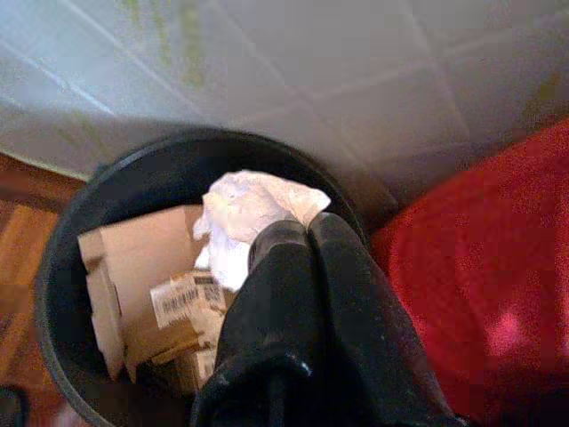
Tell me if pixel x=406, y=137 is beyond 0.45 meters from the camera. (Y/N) N
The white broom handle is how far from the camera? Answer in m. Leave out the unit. can't see any white broom handle
